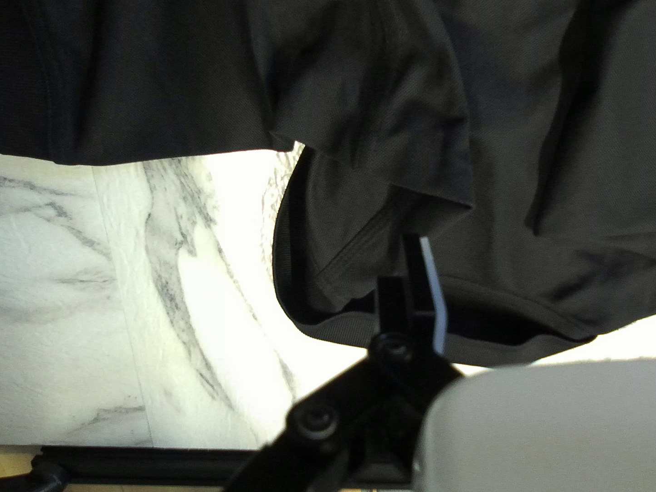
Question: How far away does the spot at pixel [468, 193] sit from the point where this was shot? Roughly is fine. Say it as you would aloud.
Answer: twenty centimetres

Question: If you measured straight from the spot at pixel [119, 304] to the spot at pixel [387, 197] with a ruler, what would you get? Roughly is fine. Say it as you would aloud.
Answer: eighteen centimetres

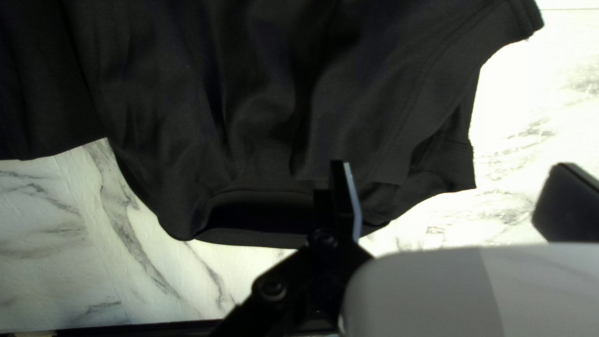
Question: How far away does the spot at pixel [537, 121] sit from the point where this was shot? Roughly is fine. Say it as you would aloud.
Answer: twenty-seven centimetres

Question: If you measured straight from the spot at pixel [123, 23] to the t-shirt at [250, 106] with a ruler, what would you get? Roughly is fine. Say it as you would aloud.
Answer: eight centimetres

